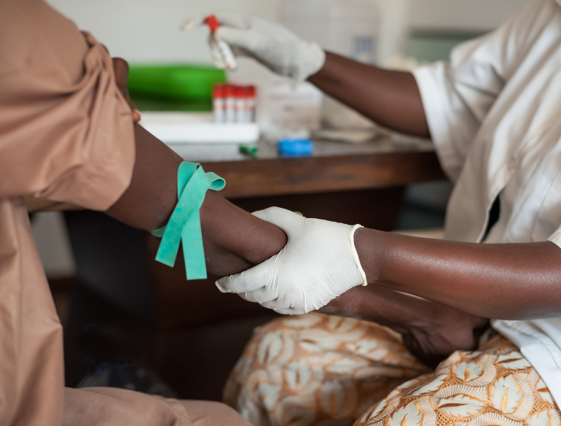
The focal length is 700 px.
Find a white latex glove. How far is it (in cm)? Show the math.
Location: (301, 265)
Edge pixels: (224, 292), (353, 244)
Apparent size = √((353 − 224)² + (292 − 244)²) = 138 px
Physical size ≈ 15.5 cm
Distance = focal length × physical size / apparent size = 700 × 15.5 / 138 = 78.6 cm
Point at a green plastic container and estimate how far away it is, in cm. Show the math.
Location: (173, 87)
Edge pixels: (128, 87), (225, 82)
Apparent size = √((225 − 128)² + (87 − 82)²) = 97 px
Physical size ≈ 19.4 cm
Distance = focal length × physical size / apparent size = 700 × 19.4 / 97 = 140.0 cm
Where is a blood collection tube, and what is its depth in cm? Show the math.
Location: (221, 43)
Edge pixels: (208, 16), (233, 68)
Apparent size = √((233 − 208)² + (68 − 16)²) = 58 px
Physical size ≈ 9.0 cm
Distance = focal length × physical size / apparent size = 700 × 9.0 / 58 = 108.6 cm
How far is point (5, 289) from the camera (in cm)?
68.7
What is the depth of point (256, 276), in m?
0.783
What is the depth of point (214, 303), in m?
1.277
